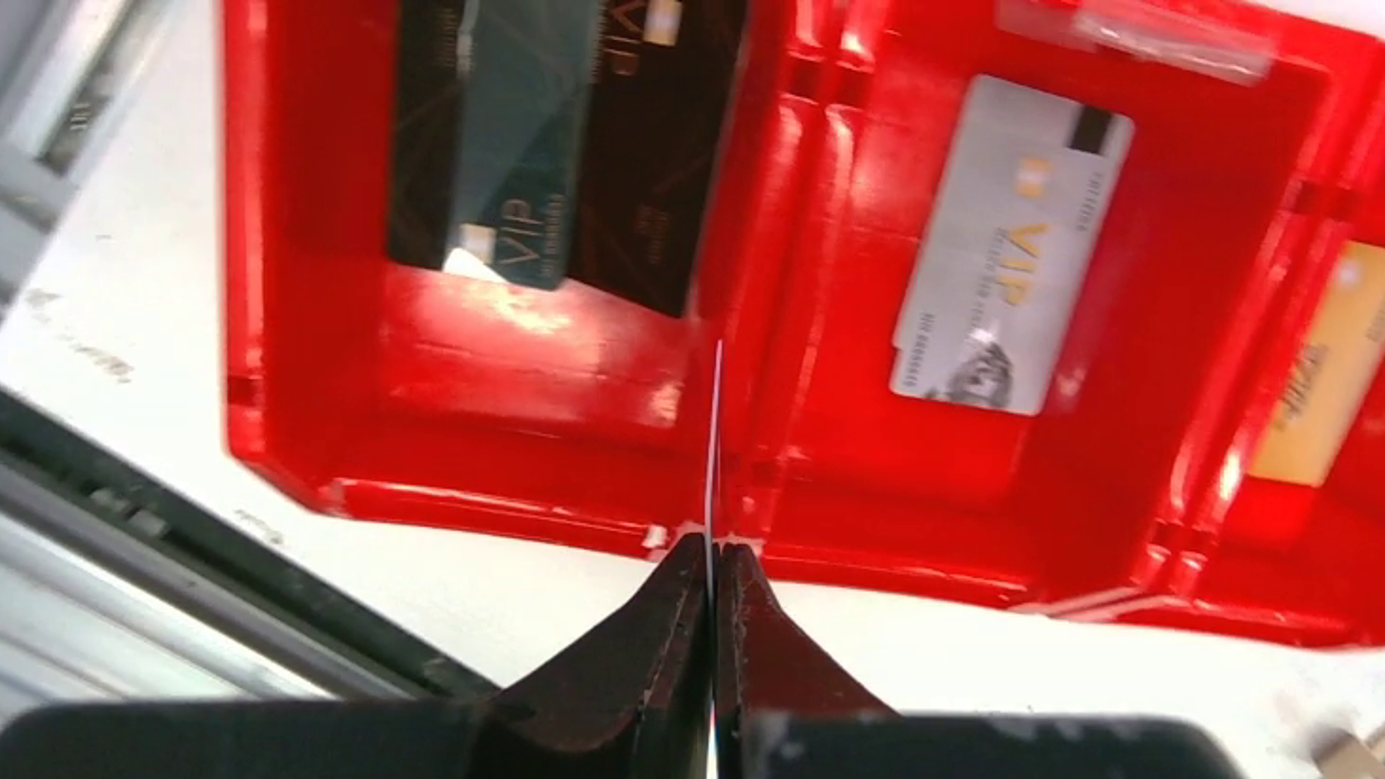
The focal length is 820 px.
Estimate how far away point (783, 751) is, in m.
0.032
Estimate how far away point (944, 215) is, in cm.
25.7
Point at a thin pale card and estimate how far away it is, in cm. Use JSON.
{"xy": [1043, 146], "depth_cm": 25.1}
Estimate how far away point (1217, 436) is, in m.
0.211
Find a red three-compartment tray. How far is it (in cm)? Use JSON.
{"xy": [451, 402], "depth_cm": 26.8}
